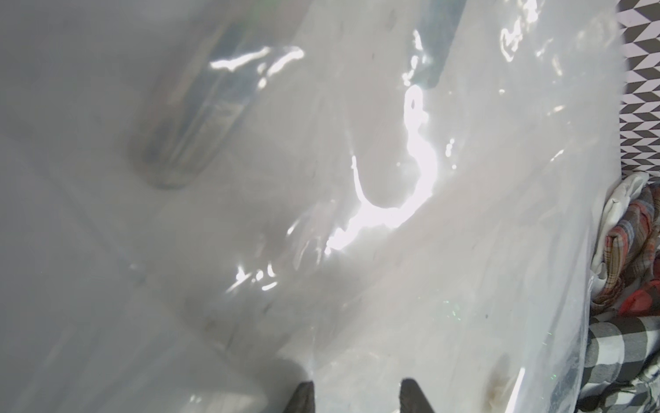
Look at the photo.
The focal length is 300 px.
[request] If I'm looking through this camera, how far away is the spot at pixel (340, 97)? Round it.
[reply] 3 in
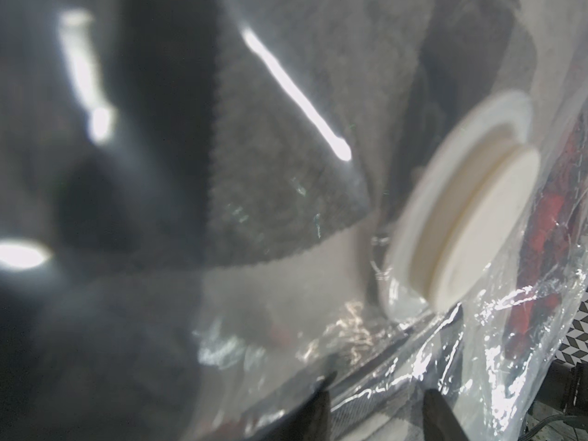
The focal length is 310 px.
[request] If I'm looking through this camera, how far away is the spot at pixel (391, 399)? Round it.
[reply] 4 in
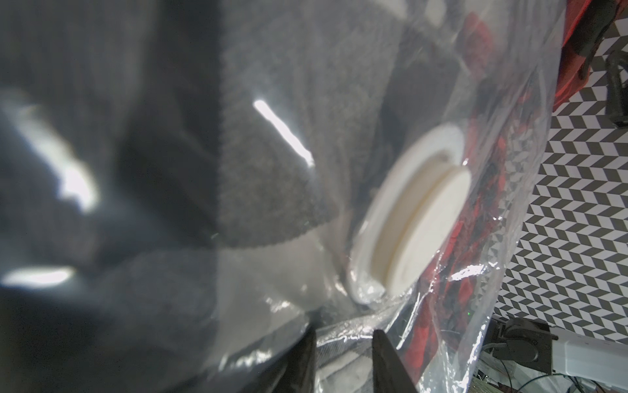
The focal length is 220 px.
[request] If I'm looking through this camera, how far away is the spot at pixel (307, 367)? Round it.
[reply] 3 in
